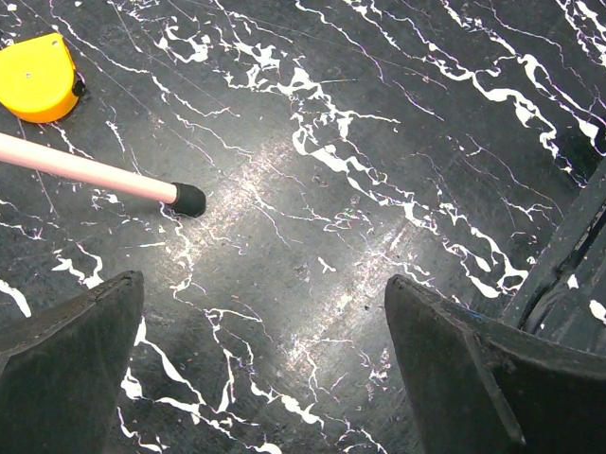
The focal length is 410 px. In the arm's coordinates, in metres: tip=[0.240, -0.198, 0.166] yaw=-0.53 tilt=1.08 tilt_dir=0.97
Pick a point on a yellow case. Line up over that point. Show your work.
Yellow case: pixel (29, 68)
Going straight down, the gripper lands at: (239, 296)
Gap right in the image: about -0.152 m
Gap up in the image: about 0.157 m
Image right, in the arm's axes = (cos(yaw), sin(yaw)) = (cos(-0.53), sin(-0.53)) = (0.863, -0.506)
Image up, in the arm's axes = (-sin(yaw), cos(yaw)) = (0.506, 0.863)
Move = gap right * image right + gap up * image up = -0.152 * (0.863, -0.506) + 0.157 * (0.506, 0.863) = (-0.052, 0.212) m
New position = tip + move = (0.240, -0.198) + (-0.052, 0.212) = (0.188, 0.014) m
Length of the move = sqrt((-0.052)^2 + 0.212^2) = 0.218 m
Lined up already (within 0.02 m)? 0.218 >= 0.02, so no
